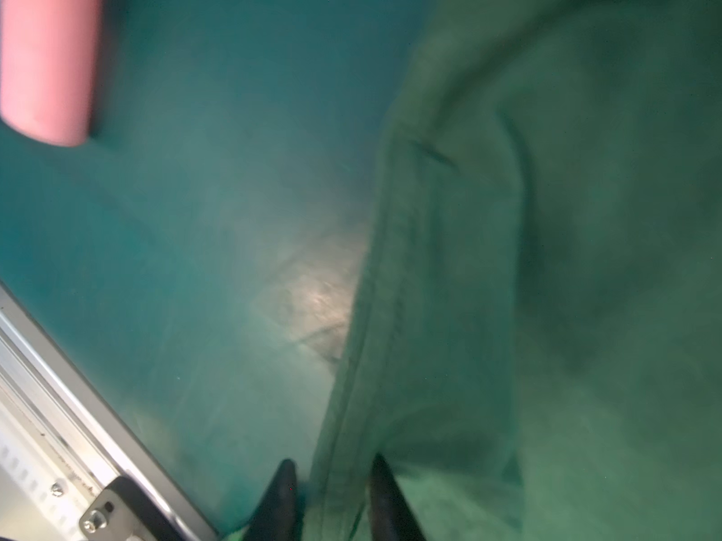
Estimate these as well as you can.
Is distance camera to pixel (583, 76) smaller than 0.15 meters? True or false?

True.

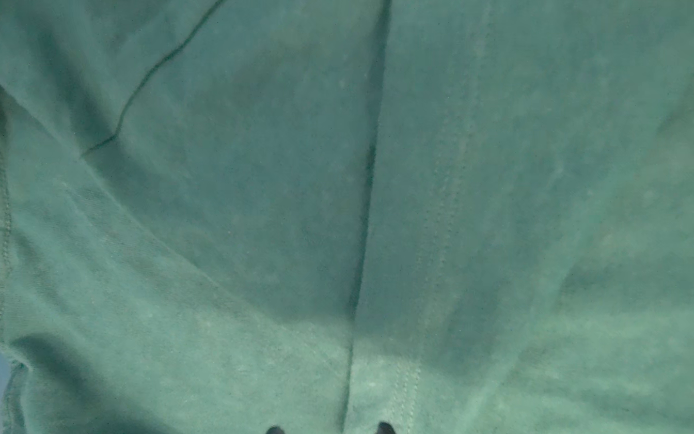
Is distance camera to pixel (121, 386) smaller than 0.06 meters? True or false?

False.

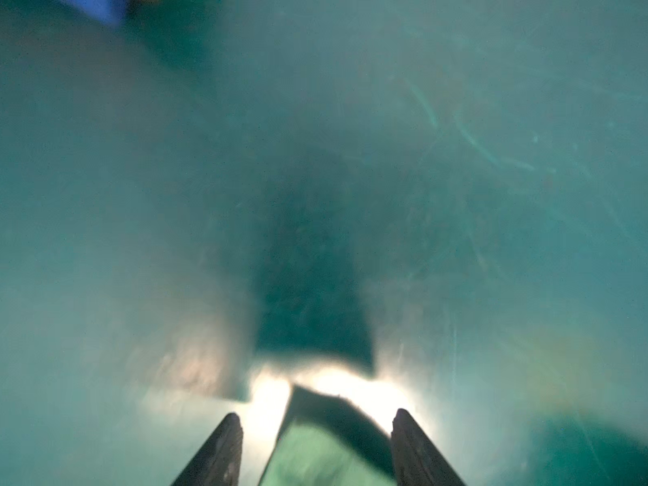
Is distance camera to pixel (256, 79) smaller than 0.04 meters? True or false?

False.

